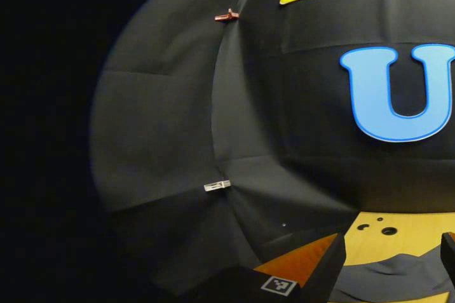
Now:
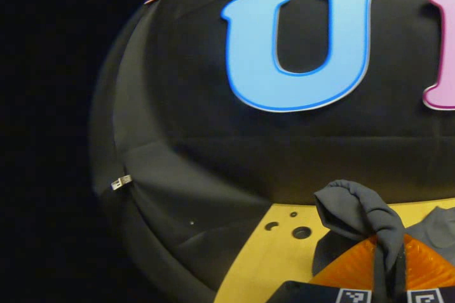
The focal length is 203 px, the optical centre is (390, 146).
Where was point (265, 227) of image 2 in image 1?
[358, 228]
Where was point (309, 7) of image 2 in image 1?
[409, 68]
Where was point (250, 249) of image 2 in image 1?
[348, 242]
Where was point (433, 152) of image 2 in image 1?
out of view
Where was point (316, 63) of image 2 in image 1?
[418, 110]
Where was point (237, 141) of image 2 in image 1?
[349, 160]
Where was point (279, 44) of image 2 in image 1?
[392, 94]
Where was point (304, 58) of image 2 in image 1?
[409, 106]
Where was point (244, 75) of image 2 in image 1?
[368, 115]
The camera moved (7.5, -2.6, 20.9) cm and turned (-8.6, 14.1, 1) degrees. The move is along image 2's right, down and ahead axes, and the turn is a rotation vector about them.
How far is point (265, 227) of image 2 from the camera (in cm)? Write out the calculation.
Match in image 1: (358, 228)
Lens distortion: too large to triangulate
Depth by eye: about 42.9 cm
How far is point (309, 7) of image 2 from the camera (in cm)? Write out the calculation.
Match in image 1: (409, 68)
Lens distortion: too large to triangulate
Depth by eye: about 27.9 cm
